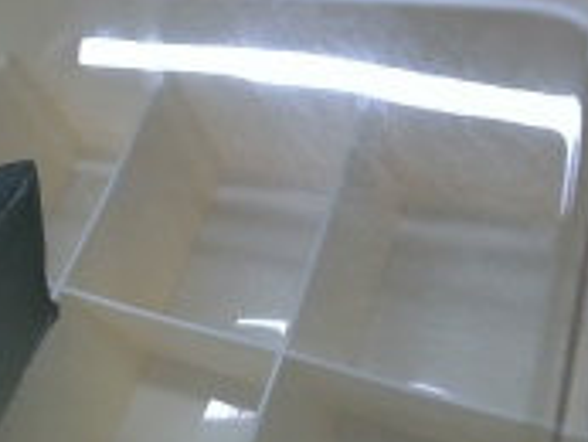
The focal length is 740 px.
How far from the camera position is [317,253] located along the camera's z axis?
0.517 feet

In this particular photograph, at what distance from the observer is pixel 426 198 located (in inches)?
7.75

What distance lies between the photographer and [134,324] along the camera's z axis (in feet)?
0.58

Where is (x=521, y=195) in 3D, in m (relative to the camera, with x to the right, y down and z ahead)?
(0.055, -0.006, 0.181)

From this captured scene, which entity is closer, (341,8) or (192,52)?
(341,8)

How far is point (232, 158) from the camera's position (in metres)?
0.21

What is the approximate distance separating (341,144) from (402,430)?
70 mm

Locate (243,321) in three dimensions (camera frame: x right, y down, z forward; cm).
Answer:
(-1.4, 2.7, 20.5)

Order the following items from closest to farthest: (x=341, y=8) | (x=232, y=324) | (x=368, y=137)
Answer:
(x=341, y=8) < (x=368, y=137) < (x=232, y=324)

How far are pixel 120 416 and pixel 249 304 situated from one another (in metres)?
0.04

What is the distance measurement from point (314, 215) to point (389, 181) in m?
0.03

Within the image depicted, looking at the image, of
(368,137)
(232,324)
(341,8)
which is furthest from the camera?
(232,324)

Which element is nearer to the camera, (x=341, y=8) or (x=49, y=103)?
(x=341, y=8)

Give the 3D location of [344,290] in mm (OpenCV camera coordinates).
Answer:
(11, 16, 174)

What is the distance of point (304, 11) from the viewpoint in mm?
156

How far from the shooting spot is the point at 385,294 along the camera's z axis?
0.643 ft

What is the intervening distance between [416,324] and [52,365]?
0.290 ft

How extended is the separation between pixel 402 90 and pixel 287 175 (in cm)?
5.6

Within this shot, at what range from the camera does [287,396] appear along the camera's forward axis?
0.15m

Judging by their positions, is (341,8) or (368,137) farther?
(368,137)

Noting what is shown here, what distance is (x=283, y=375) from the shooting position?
0.15 m

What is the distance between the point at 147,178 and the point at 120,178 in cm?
1.1

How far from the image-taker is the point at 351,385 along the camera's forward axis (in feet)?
0.50
